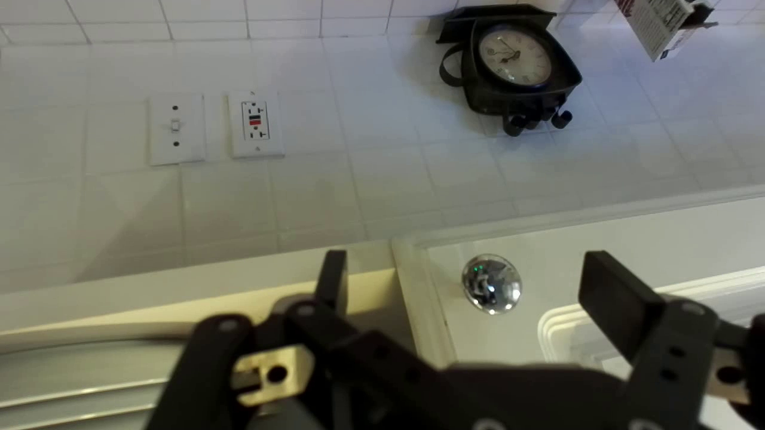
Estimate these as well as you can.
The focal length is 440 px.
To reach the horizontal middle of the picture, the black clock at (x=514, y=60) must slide left.
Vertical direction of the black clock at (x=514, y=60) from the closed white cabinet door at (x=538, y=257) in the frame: up
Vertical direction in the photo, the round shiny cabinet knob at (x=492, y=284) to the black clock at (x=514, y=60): up.
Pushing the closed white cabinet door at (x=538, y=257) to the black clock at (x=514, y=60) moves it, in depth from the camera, farther
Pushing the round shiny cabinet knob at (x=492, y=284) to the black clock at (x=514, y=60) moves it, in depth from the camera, farther
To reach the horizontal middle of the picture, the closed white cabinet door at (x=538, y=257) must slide left.
